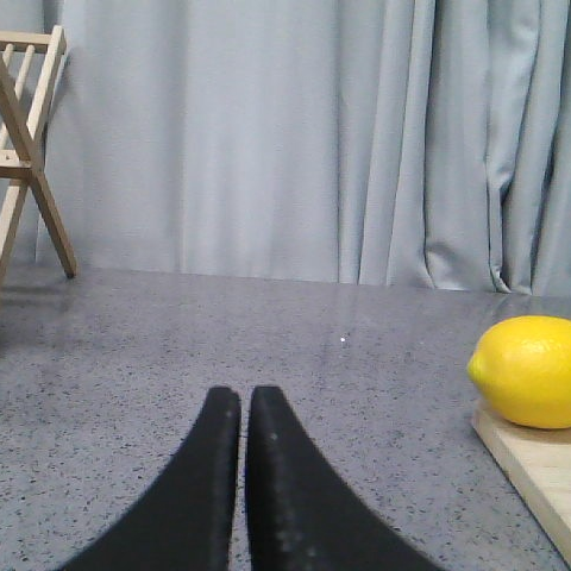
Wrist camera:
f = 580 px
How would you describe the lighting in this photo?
The lighting is soft and even, with no harsh shadows.
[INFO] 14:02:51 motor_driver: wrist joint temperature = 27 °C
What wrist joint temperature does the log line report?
The log line reports a wrist joint temperature of 27 °C.
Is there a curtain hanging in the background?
Yes, a pale curtain hangs behind the table.
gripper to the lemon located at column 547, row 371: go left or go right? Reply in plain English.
Aligning the TCP with the lemon located at column 547, row 371 requires a shift to the right.
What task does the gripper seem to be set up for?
Possibly picking up an object from the table
